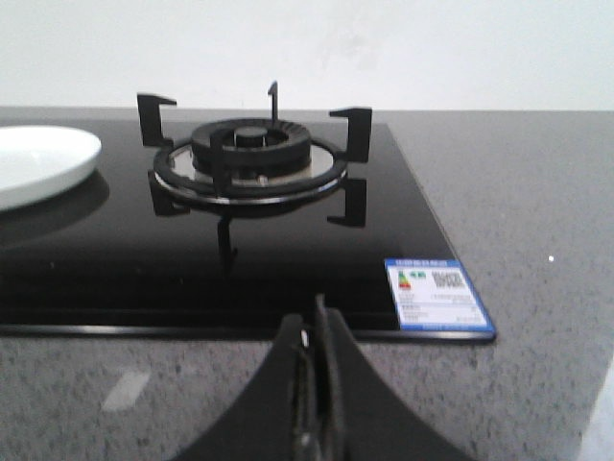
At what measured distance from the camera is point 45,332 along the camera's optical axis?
0.784 feet

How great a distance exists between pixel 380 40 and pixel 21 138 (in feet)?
1.507

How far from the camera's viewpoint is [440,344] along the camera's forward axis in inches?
9.30

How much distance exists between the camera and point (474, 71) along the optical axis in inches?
26.47

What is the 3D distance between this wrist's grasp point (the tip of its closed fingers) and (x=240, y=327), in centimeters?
13.0

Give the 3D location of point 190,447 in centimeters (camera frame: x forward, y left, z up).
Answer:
(6.5, 1.5, -3.1)

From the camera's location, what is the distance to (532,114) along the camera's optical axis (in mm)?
669

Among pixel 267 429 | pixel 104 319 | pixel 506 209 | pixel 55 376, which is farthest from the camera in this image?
pixel 506 209

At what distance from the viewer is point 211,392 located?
20.8 centimetres

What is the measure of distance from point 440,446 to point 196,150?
37.7 cm

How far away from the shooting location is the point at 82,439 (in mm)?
187

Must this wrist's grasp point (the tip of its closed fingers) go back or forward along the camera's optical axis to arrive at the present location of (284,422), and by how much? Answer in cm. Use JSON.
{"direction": "back", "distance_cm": 4.7}

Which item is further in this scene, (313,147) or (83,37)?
(83,37)

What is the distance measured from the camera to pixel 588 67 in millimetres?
665

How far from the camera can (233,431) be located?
0.068 metres

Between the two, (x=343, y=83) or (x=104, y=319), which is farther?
(x=343, y=83)

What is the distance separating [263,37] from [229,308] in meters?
0.505

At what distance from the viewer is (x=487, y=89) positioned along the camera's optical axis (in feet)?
2.239

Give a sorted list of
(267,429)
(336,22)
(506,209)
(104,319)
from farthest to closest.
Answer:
(336,22), (506,209), (104,319), (267,429)

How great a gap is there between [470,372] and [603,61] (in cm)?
62.7

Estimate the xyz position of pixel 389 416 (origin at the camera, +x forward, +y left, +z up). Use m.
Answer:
(0.071, -0.013, -0.029)

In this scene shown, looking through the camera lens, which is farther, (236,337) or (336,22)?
(336,22)

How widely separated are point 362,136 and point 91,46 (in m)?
0.456

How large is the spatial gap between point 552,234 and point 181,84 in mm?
535

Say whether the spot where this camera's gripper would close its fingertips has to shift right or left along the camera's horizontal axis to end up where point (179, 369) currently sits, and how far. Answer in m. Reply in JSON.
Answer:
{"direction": "left", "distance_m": 0.061}

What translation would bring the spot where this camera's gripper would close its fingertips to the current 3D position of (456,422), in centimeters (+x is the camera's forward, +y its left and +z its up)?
(7.9, -5.9, -5.1)

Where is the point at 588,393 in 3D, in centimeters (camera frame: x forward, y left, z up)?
(21.0, -12.5, -7.7)
